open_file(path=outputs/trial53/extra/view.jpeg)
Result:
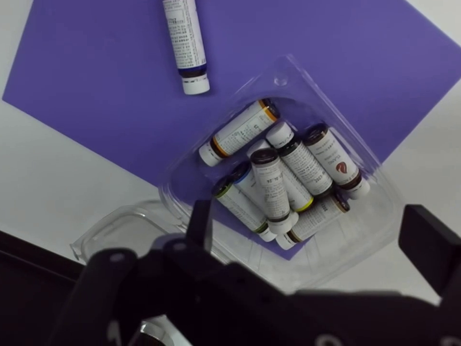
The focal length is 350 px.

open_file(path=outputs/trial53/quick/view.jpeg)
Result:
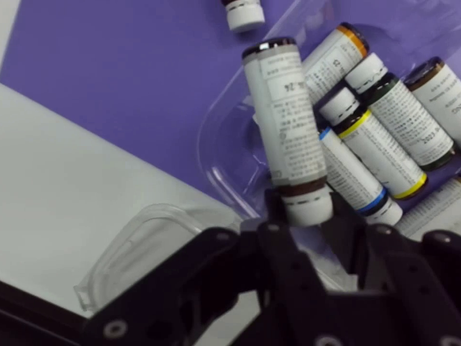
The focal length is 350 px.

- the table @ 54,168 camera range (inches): 10.6
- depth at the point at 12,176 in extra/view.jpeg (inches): 14.7
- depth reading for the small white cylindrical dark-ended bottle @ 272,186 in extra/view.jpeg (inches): 11.7
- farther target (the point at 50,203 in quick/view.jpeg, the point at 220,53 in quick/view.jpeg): point at 50,203 in quick/view.jpeg
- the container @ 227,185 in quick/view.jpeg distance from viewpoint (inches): 9.9
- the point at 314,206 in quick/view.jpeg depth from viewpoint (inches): 6.0
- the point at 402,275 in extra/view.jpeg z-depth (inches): 15.6
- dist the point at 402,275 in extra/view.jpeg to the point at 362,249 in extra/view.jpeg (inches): 2.5
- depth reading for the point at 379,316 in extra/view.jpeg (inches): 3.4
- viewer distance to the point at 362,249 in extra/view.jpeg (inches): 15.0
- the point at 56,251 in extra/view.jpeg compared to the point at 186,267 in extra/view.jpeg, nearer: point at 186,267 in extra/view.jpeg
